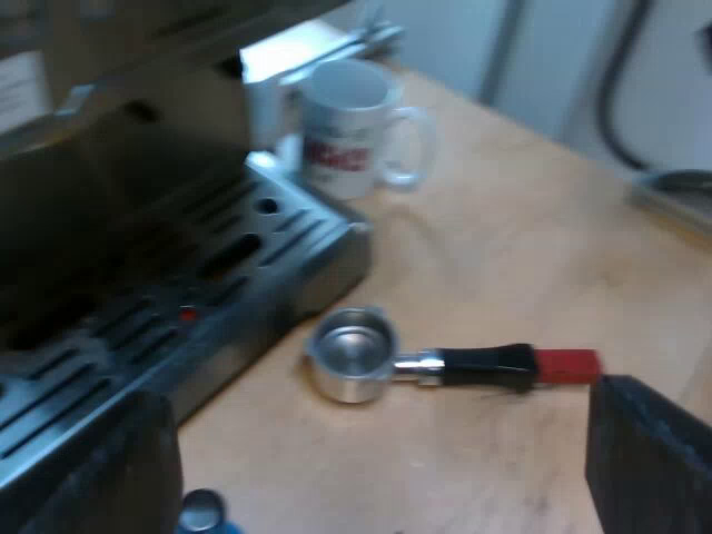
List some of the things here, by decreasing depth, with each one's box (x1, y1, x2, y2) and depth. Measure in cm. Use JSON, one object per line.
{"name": "white mug", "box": [301, 59, 435, 199], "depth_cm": 61.0}
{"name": "metal portafilter", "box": [306, 307, 602, 403], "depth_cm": 46.5}
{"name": "silver espresso machine", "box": [0, 0, 370, 533], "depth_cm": 45.8}

